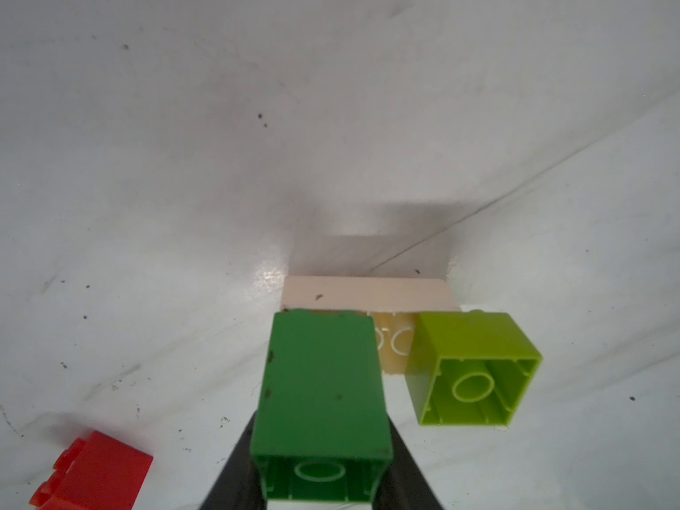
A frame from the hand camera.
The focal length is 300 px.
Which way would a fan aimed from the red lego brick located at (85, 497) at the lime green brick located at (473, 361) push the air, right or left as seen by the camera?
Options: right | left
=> right
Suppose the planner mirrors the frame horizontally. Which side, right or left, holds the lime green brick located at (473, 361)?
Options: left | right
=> left
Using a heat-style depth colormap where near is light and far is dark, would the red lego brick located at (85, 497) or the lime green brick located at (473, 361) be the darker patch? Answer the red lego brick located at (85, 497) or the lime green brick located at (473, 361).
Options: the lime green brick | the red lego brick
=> the red lego brick
